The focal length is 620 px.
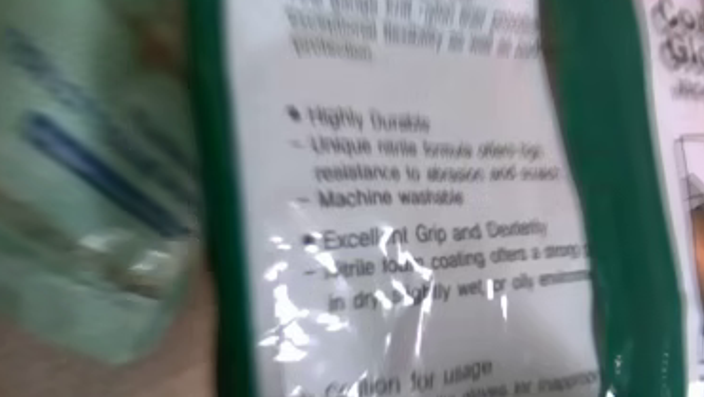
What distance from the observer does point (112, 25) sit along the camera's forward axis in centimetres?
13.6

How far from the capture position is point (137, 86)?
0.147 metres

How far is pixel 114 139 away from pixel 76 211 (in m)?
0.019

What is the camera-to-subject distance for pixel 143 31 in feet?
0.471

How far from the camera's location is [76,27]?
12.7cm

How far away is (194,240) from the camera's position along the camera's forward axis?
7.45 inches

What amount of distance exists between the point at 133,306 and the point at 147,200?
32 mm

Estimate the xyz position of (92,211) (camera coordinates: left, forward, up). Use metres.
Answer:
(0.061, 0.147, -0.003)

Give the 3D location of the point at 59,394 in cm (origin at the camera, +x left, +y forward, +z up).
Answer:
(7.5, 15.6, -5.0)

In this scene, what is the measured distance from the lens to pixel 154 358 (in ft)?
0.625

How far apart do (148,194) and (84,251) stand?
2.3cm

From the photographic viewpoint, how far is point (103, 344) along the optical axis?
0.546ft

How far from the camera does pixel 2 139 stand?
12.0 cm

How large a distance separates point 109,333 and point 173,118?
6.0 cm

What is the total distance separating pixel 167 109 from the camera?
0.523 feet

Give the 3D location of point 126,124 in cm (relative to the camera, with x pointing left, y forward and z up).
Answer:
(5.3, 14.8, 1.7)
